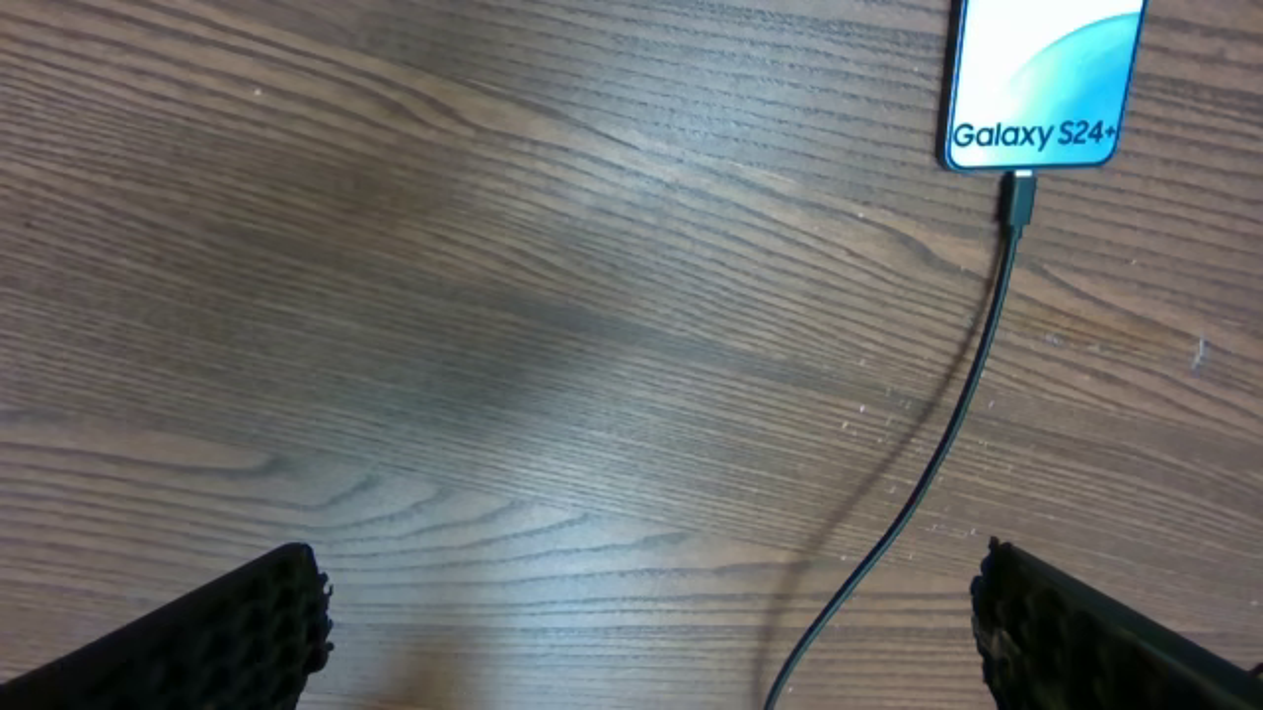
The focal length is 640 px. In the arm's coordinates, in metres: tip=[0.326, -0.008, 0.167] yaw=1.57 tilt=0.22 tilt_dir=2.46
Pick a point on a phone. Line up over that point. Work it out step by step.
Phone: pixel (1042, 71)
Spot straight below the gripper: (571, 317)
Error right in the picture ≈ 0.184 m
Error up in the picture ≈ 0.097 m
Picture right, in the arm's axes = (cos(yaw), sin(yaw)) = (cos(1.57), sin(1.57)) = (0.001, 1.000)
Picture up, in the arm's axes = (-sin(yaw), cos(yaw)) = (-1.000, 0.001)
Move = error right × picture right + error up × picture up = 0.184 × (0.001, 1.000) + 0.097 × (-1.000, 0.001) = (-0.097, 0.184) m
New position = tip + move = (0.326, -0.008) + (-0.097, 0.184) = (0.229, 0.176) m
Distance to move = √((-0.097)² + 0.184²) = 0.208 m
Lined up before moving (within 0.02 m)? 0.208 ≥ 0.02, so no
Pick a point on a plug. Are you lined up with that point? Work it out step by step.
Plug: pixel (1019, 198)
Spot straight below the gripper: (571, 317)
Error right in the picture ≈ 0.185 m
Error up in the picture ≈ 0.049 m
Picture right, in the arm's axes = (cos(yaw), sin(yaw)) = (cos(1.57), sin(1.57)) = (0.001, 1.000)
Picture up, in the arm's axes = (-sin(yaw), cos(yaw)) = (-1.000, 0.001)
Move = error right × picture right + error up × picture up = 0.185 × (0.001, 1.000) + 0.049 × (-1.000, 0.001) = (-0.049, 0.185) m
New position = tip + move = (0.326, -0.008) + (-0.049, 0.185) = (0.277, 0.177) m
Distance to move = √((-0.049)² + 0.185²) = 0.191 m
Lined up (within 0.02 m)? 0.191 ≥ 0.02, so no
